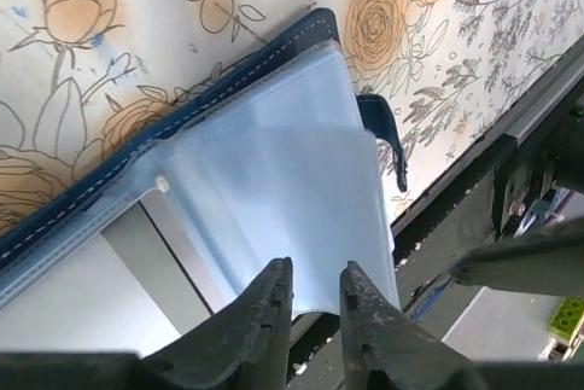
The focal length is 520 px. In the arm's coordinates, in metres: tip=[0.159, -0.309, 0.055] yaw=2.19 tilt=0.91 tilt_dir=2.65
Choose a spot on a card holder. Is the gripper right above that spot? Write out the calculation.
Card holder: pixel (313, 30)
Going straight down, the gripper lands at: (250, 236)
Gap right in the picture ≈ 0.041 m
Gap up in the picture ≈ 0.056 m
Picture right, in the arm's axes = (cos(yaw), sin(yaw)) = (cos(2.19), sin(2.19)) = (-0.580, 0.814)
Picture up, in the arm's axes = (-sin(yaw), cos(yaw)) = (-0.814, -0.580)
Move = gap right · picture right + gap up · picture up = 0.041 · (-0.580, 0.814) + 0.056 · (-0.814, -0.580) = (-0.069, 0.001) m
Goal = tip + move = (0.159, -0.309) + (-0.069, 0.001) = (0.090, -0.308) m
Distance to move = √((-0.069)² + 0.001²) = 0.069 m
Lined up (within 0.02 m)? 0.069 ≥ 0.02, so no
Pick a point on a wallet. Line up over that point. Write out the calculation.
Wallet: pixel (263, 105)
Going straight down, the gripper lands at: (250, 236)
Gap right in the picture ≈ 0.011 m
Gap up in the picture ≈ 0.040 m
Picture right, in the arm's axes = (cos(yaw), sin(yaw)) = (cos(2.19), sin(2.19)) = (-0.580, 0.814)
Picture up, in the arm's axes = (-sin(yaw), cos(yaw)) = (-0.814, -0.580)
Move = gap right · picture right + gap up · picture up = 0.011 · (-0.580, 0.814) + 0.040 · (-0.814, -0.580) = (-0.039, -0.014) m
Goal = tip + move = (0.159, -0.309) + (-0.039, -0.014) = (0.120, -0.323) m
Distance to move = √((-0.039)² + (-0.014)²) = 0.041 m
Lined up to begin with (within 0.02 m)? 0.041 ≥ 0.02, so no
